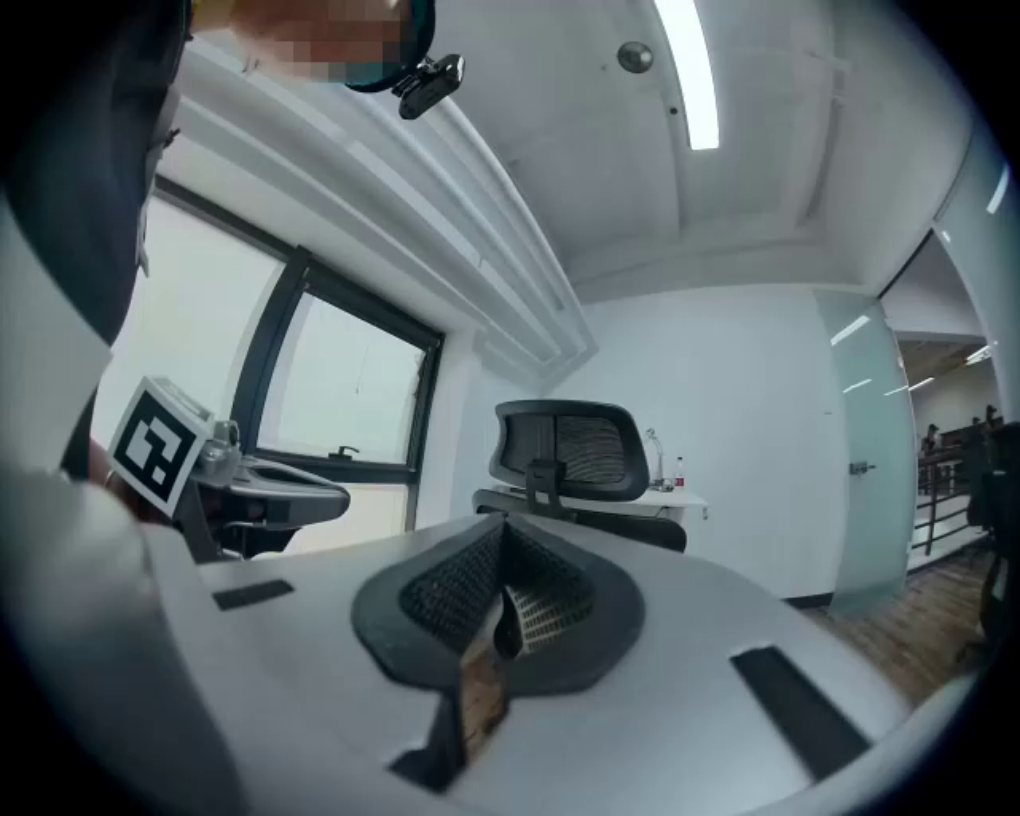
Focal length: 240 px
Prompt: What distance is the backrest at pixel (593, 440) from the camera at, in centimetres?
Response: About 42.3 centimetres.

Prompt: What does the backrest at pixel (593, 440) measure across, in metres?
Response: About 0.173 metres.

